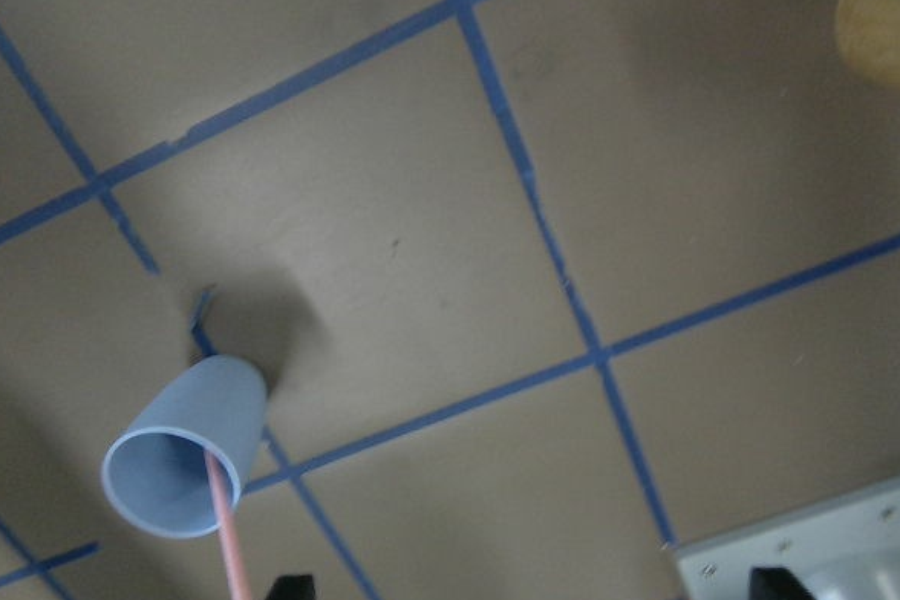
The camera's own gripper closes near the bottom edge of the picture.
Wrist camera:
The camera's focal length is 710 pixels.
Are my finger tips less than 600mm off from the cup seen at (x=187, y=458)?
Yes
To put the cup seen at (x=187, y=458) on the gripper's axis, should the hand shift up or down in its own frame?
Down
